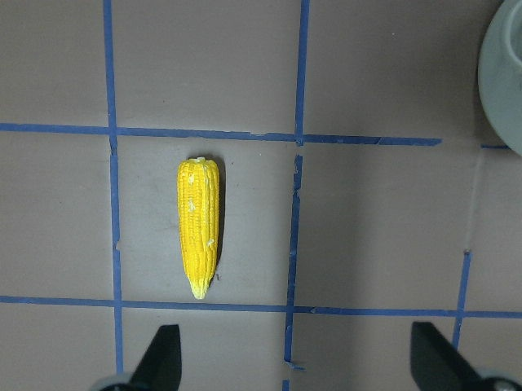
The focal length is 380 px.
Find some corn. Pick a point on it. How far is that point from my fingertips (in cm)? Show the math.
Where the fingertips would meet: at (292, 332), depth ≈ 16.0 cm
Corn: at (198, 174), depth ≈ 44.5 cm
Forward = object depth - fingertip depth = 44.5 - 16.0 = 28.5 cm
Right of the fingertips ≈ -8.8 cm
Down from the fingertips ≈ -8.4 cm
Straight-line distance = √(forward² + right² + down²) = √(28.5² + (-8.8)² + (-8.4)²) = 31.0 cm
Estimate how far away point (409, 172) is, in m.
0.492
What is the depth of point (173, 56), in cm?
46.2
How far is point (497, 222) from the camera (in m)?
0.507
